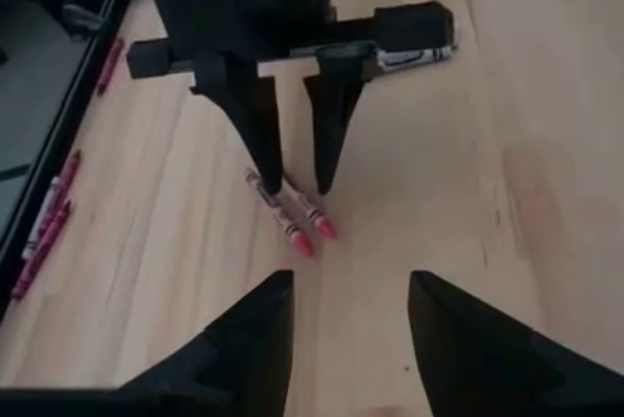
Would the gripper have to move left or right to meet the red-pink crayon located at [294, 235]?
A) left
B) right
A
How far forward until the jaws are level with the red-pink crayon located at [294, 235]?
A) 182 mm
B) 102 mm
A
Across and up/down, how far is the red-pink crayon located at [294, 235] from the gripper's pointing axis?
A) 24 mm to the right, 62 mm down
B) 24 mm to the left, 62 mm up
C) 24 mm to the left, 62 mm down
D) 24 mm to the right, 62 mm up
C
